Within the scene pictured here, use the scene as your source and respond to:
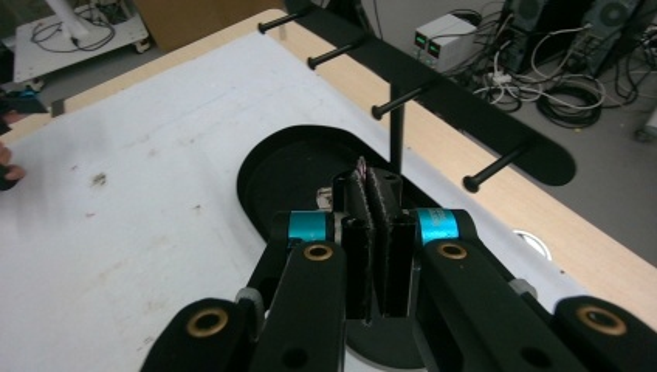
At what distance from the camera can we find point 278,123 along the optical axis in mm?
457

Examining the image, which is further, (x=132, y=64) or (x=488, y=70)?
(x=132, y=64)

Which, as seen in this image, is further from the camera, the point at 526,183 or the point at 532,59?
the point at 532,59

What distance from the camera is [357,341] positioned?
27.5cm

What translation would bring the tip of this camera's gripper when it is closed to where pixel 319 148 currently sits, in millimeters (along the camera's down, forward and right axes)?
(-53, 308, -19)

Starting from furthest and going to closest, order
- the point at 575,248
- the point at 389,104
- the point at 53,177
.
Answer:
the point at 53,177
the point at 575,248
the point at 389,104

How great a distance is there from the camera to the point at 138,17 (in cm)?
186.5

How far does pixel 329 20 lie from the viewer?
0.25 meters

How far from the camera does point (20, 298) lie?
1.139ft

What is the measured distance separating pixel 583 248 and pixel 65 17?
2.35 meters

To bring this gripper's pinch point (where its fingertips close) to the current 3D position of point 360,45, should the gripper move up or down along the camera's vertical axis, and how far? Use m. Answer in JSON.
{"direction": "up", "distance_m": 0.103}

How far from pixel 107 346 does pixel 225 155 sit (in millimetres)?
236

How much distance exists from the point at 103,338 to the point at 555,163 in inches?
15.22

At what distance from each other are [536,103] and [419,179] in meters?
1.28

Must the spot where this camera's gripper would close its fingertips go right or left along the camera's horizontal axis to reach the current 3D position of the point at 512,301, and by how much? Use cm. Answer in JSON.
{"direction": "right", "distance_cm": 2.1}

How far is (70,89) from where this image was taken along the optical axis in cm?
170.7

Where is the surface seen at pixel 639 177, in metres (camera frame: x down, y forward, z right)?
(-0.028, 1.154, 1.073)

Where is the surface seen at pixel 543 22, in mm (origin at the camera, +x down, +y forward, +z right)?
(-622, 1273, 820)

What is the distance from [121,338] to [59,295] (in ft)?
0.31

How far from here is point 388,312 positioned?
8.3cm

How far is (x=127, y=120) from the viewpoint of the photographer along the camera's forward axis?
498mm

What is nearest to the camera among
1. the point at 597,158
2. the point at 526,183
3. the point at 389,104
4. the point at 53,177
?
the point at 389,104

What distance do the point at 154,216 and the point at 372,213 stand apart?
36.9cm

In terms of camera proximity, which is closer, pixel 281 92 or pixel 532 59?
pixel 281 92

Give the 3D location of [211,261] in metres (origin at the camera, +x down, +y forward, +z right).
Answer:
(0.078, 0.349, -0.121)

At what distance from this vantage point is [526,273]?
12.21 inches

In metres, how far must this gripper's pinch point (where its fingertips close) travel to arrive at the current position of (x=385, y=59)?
0.14
